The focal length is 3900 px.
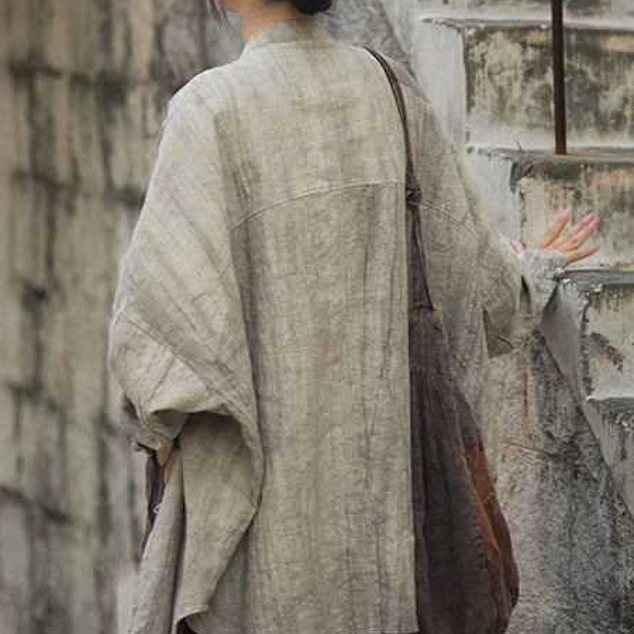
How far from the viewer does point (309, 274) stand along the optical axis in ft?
16.1

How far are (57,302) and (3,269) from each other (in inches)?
17.2

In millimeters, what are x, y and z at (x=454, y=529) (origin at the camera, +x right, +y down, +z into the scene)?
(177, 273, 5024)

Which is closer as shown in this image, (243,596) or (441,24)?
(243,596)

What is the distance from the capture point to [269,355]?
4886 millimetres

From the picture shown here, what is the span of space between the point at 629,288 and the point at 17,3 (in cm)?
399

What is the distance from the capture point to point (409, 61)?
22.4 feet

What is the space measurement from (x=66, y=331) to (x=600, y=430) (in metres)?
3.87

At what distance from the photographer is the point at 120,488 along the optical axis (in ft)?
30.3

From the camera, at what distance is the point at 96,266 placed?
927 cm

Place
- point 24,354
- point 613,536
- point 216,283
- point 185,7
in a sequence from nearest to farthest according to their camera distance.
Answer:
point 216,283, point 613,536, point 185,7, point 24,354

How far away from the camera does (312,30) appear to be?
497 cm

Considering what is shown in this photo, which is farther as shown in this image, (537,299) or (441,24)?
(441,24)

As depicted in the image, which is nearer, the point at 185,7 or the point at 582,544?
the point at 582,544

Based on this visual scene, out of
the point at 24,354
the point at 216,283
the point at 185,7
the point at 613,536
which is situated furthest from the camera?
the point at 24,354

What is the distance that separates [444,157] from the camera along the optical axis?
5.19 meters

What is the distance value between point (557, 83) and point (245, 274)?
1.52 meters

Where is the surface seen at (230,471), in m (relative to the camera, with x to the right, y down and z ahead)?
(-0.11, 0.19, 4.91)

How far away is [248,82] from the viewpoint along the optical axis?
4.88 m

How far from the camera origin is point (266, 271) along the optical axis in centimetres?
488

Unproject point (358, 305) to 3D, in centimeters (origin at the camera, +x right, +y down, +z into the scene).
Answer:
(5, -2, 495)

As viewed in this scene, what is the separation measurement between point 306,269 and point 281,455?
24 cm

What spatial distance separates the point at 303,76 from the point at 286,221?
0.62 ft
